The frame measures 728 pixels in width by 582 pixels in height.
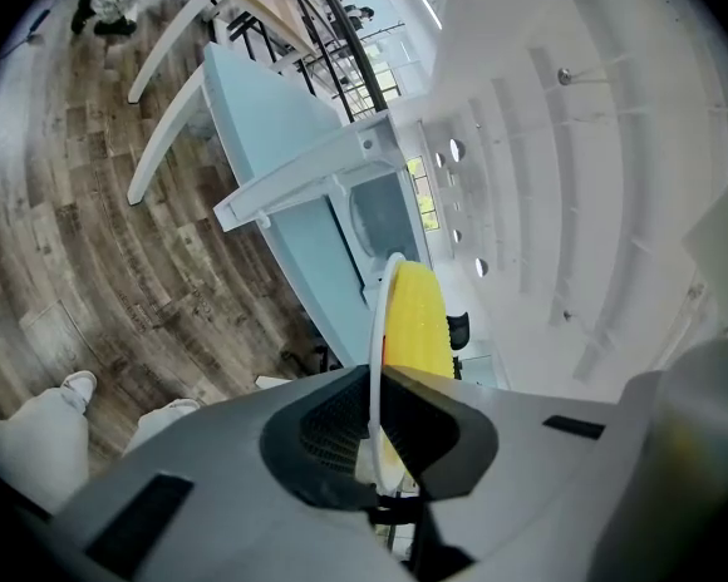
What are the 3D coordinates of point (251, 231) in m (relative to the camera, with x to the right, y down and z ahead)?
(-0.723, -0.372, 1.087)

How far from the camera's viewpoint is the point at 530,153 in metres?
2.44

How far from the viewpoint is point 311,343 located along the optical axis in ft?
4.87

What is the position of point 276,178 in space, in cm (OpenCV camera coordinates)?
(-9.4, -11.7, 17.2)

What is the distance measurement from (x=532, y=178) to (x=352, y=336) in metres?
4.77

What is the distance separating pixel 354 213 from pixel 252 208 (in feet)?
1.37

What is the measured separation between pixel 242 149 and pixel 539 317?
5.61 metres

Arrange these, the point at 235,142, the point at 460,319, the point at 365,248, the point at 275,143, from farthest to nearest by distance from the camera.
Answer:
the point at 460,319
the point at 365,248
the point at 275,143
the point at 235,142

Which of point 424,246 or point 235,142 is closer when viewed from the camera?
point 235,142

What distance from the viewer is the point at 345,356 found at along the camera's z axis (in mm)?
531

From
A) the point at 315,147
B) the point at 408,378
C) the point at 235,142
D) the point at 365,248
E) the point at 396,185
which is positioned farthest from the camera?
the point at 365,248

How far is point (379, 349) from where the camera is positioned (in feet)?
0.34

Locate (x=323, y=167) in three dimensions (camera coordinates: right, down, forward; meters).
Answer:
(-0.040, -0.118, 0.159)

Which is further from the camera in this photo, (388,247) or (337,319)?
(388,247)

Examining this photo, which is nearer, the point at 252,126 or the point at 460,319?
the point at 252,126

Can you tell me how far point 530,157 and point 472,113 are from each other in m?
2.12

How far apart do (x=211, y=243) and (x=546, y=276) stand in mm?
5281

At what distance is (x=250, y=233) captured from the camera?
42.39 inches

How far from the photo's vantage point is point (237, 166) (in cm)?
27.6

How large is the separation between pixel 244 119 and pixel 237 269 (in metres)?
0.90

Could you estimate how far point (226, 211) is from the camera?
201 millimetres

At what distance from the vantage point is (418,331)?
0.366ft

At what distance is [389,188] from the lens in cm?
51.1
